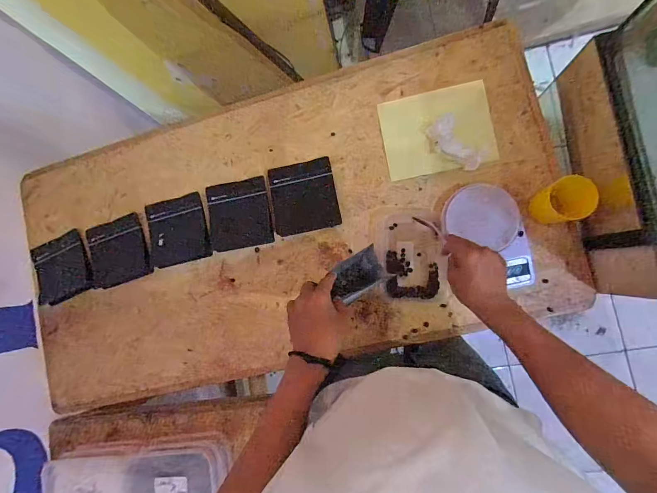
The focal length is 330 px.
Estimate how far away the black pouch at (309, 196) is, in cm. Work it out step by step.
Endpoints: (296, 163), (310, 231)
Physical size ~ 14.4 cm
Size in the image = sqrt((310 - 296)**2 + (231 - 163)**2) = 69 px
Distance from the camera = focal length * physical size / size in the image = 330 * 14.4 / 69 = 68.9 cm
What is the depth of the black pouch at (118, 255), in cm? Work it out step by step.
Endpoints: (109, 222), (125, 282)
Physical size ~ 14.3 cm
Size in the image = sqrt((125 - 109)**2 + (282 - 222)**2) = 62 px
Distance from the camera = focal length * physical size / size in the image = 330 * 14.3 / 62 = 76.1 cm
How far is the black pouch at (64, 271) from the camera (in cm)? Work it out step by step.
Endpoints: (54, 239), (67, 299)
Physical size ~ 14.4 cm
Size in the image = sqrt((67 - 54)**2 + (299 - 239)**2) = 61 px
Distance from the camera = focal length * physical size / size in the image = 330 * 14.4 / 61 = 77.9 cm
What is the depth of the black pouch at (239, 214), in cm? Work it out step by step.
Endpoints: (231, 182), (242, 248)
Physical size ~ 14.4 cm
Size in the image = sqrt((242 - 231)**2 + (248 - 182)**2) = 67 px
Distance from the camera = focal length * physical size / size in the image = 330 * 14.4 / 67 = 70.9 cm
